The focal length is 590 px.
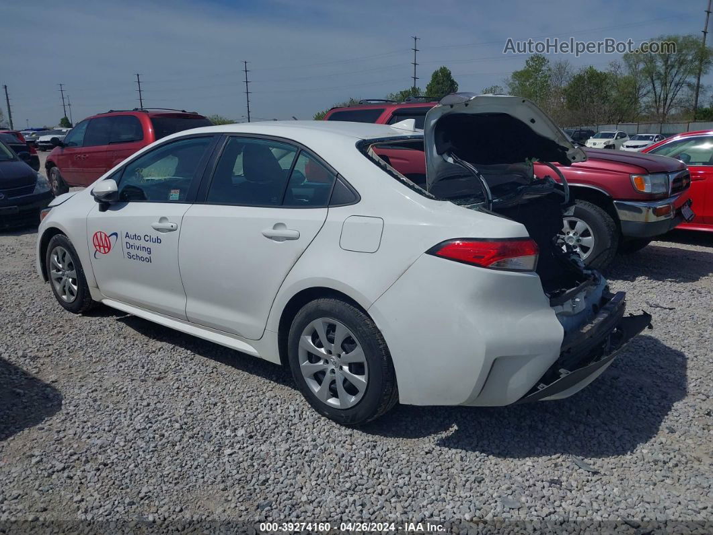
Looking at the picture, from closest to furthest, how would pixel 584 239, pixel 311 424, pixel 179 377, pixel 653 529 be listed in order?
pixel 653 529 → pixel 311 424 → pixel 179 377 → pixel 584 239

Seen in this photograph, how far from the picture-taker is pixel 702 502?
8.76 ft

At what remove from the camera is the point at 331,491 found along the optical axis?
280 centimetres

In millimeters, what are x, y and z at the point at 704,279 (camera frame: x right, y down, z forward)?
(3700, 128, 6238)

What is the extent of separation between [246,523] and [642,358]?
3062 millimetres

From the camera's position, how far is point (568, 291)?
3.32m

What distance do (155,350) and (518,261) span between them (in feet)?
9.45

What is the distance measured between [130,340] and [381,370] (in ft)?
8.25

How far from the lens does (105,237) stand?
177 inches

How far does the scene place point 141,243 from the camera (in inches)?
165

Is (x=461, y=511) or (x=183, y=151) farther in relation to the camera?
(x=183, y=151)

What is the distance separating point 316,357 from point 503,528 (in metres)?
1.32

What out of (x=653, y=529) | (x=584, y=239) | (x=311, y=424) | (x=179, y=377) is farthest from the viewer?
(x=584, y=239)

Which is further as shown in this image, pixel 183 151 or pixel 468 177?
pixel 183 151

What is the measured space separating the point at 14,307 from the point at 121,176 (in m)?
1.84

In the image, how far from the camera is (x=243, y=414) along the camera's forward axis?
3.50 meters

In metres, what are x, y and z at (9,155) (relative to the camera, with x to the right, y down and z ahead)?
(-6.10, -1.98, 10.32)

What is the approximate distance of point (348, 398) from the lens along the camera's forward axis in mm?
3197

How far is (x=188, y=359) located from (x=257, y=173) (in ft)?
4.91

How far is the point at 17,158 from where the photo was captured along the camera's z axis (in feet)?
33.9

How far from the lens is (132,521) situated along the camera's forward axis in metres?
2.61

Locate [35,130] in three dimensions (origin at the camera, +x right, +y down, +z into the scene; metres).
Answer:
(-32.34, -13.82, 59.09)
